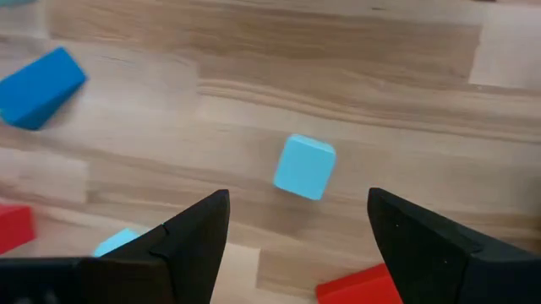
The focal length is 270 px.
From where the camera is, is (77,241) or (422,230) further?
(77,241)

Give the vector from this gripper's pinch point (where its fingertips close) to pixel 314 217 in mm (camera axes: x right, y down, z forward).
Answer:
(16, 27, 82)

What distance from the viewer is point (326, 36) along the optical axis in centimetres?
17.0

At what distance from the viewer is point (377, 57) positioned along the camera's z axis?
168mm

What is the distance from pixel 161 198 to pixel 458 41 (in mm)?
223

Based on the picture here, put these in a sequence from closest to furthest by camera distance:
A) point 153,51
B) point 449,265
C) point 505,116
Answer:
1. point 449,265
2. point 505,116
3. point 153,51

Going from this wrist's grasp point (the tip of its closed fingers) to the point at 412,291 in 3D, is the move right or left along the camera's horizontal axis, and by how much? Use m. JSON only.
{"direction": "right", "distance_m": 0.029}

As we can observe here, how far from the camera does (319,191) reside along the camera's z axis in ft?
0.509

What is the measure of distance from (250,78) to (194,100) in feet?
0.139

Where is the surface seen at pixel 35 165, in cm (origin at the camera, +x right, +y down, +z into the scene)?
(-19.5, 1.0, 22.0)

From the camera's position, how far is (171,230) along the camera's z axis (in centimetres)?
7.0

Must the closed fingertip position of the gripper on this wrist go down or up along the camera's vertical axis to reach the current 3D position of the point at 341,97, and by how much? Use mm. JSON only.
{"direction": "up", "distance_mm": 54}

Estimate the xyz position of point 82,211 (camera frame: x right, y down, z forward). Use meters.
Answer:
(-0.157, 0.048, 0.221)

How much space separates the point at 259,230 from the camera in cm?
20.0

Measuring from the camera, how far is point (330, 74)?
6.84 inches

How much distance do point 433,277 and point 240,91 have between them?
150 millimetres

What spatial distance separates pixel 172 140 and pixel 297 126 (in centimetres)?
9.2

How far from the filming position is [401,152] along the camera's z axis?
175 mm

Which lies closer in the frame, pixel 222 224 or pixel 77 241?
pixel 222 224

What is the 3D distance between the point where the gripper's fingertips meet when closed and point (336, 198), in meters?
0.084

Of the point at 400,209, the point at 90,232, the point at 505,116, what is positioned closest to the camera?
the point at 400,209

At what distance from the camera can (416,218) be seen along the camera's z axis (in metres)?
0.078

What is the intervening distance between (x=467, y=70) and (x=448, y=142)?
0.144 feet

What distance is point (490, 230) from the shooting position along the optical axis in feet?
0.574

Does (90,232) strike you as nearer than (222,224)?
No

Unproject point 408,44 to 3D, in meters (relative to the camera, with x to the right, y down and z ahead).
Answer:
(0.080, -0.065, 0.164)

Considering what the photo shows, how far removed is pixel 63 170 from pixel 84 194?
0.026m
